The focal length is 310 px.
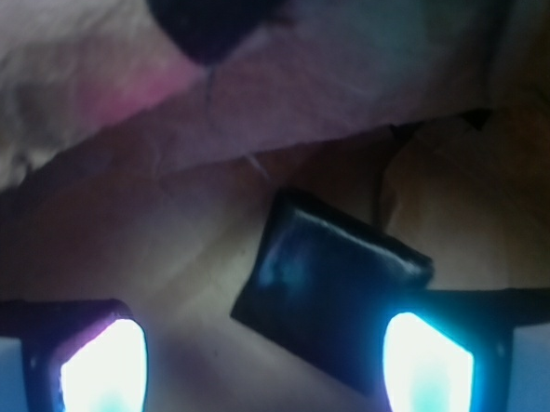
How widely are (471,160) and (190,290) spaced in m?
0.118

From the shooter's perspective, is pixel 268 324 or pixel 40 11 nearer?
pixel 40 11

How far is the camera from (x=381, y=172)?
124 mm

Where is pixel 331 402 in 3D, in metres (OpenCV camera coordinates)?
(0.019, 0.065, 0.098)

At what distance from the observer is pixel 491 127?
117 millimetres

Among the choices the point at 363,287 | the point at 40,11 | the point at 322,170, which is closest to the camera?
the point at 40,11

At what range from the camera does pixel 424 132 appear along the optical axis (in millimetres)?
124

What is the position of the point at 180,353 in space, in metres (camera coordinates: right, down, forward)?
(-0.034, 0.053, 0.106)

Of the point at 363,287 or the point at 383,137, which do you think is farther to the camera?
the point at 383,137

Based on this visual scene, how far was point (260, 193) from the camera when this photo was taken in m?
0.126

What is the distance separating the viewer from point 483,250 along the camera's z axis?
0.111 m

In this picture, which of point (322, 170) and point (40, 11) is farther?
point (322, 170)

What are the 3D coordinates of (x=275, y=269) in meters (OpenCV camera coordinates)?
(0.000, 0.019, 0.091)

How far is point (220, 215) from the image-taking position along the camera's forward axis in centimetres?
12.2

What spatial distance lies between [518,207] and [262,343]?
10.6 cm

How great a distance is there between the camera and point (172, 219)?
117mm

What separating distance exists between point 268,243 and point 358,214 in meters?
0.044

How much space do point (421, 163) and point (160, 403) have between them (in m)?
0.132

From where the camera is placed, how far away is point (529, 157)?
112 millimetres

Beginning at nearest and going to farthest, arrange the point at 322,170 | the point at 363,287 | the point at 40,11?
1. the point at 40,11
2. the point at 363,287
3. the point at 322,170

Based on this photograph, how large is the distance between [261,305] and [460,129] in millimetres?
102

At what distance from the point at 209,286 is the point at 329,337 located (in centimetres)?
4.9

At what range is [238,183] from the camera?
0.410 ft
